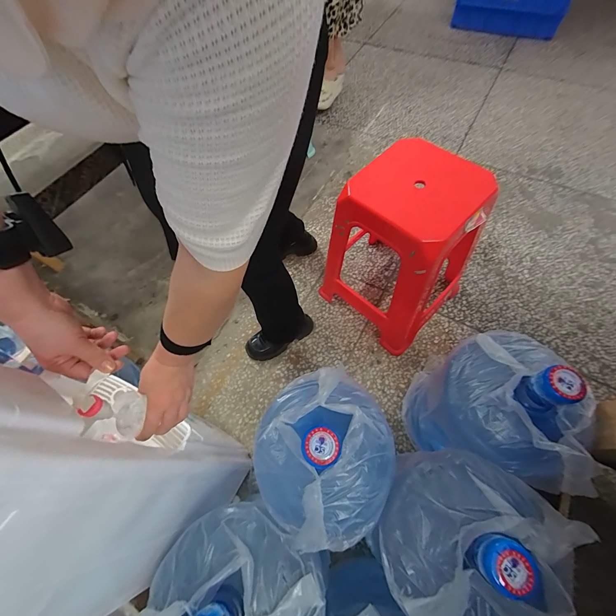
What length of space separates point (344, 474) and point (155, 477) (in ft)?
0.931

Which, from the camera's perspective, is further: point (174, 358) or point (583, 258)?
point (583, 258)

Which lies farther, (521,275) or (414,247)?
(521,275)

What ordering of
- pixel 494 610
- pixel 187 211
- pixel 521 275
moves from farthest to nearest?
pixel 521 275 > pixel 494 610 > pixel 187 211

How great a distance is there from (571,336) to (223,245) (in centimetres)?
118.8

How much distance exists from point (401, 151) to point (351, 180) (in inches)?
5.77

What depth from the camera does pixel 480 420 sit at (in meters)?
0.525

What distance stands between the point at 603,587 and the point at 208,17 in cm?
120.9

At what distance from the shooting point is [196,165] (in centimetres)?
18.1

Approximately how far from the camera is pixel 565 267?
1076 millimetres

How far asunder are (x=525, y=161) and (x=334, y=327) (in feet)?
3.965

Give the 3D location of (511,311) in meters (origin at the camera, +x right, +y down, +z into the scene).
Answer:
(0.693, 0.011, 1.027)

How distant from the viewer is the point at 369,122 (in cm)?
152.9

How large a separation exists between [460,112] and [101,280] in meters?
1.842

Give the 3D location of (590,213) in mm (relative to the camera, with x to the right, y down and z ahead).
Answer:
(1115, -372, 1189)

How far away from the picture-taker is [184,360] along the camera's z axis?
42.1 centimetres

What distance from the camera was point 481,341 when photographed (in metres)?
0.577

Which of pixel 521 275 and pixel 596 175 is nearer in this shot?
pixel 521 275

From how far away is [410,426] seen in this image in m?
0.849

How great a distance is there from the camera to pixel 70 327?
0.339 m

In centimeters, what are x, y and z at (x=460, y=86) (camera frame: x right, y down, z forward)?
(82.8, -120.0, 162.9)

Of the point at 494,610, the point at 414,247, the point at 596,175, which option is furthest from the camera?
the point at 596,175

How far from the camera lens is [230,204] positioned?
216mm
